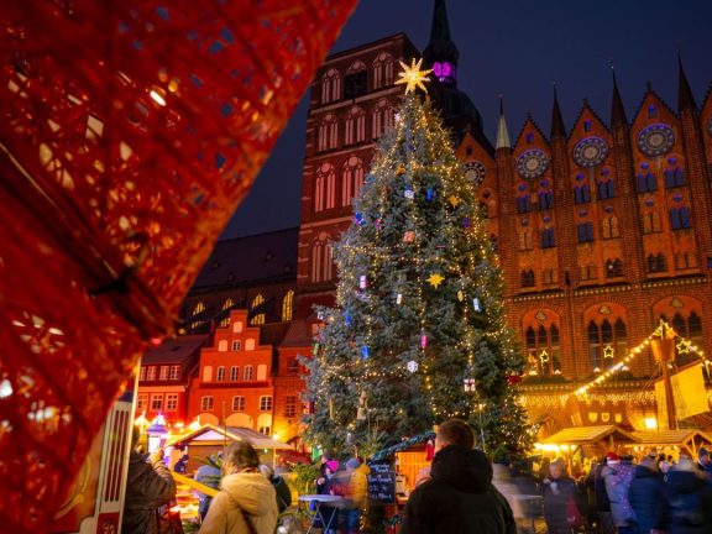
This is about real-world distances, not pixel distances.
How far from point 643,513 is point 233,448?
471 centimetres

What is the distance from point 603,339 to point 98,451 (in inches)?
995

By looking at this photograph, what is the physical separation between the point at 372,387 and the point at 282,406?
24.7 metres

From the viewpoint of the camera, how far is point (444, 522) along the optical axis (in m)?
2.71

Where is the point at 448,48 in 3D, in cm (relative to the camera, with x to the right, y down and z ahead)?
(862, -2039, 5587)

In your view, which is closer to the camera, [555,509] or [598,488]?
[555,509]

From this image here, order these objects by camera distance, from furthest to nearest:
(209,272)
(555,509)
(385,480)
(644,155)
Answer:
(209,272) → (644,155) → (385,480) → (555,509)

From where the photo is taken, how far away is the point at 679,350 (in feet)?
80.3

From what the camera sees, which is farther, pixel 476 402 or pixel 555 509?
pixel 476 402

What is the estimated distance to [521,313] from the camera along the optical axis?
27.6 meters

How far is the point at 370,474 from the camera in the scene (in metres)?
9.83

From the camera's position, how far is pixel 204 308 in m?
51.7

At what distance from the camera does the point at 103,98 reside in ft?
2.34

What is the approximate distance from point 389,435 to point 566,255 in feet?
60.8

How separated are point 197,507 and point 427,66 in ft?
169

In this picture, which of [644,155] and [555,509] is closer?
[555,509]

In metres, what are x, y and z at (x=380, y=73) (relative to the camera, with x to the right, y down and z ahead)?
(1.61, -12.83, 39.81)

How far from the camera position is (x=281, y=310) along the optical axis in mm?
46059

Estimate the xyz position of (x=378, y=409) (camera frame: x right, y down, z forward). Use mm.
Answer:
(444, 2745, 11539)

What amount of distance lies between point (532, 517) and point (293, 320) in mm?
31204

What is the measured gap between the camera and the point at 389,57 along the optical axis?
130 ft

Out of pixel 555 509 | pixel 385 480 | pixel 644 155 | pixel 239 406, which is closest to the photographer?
pixel 555 509

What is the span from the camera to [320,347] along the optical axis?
43.3 feet
